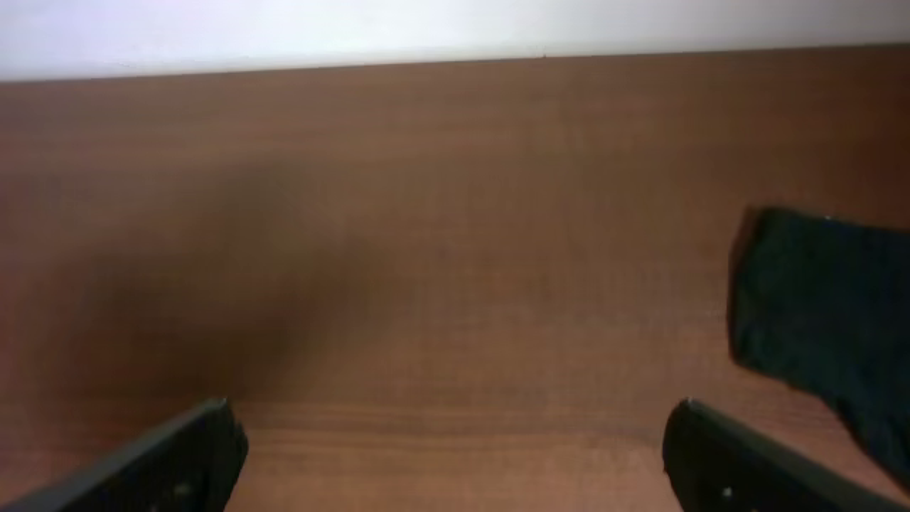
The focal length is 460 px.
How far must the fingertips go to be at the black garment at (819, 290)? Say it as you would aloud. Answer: thirty-eight centimetres
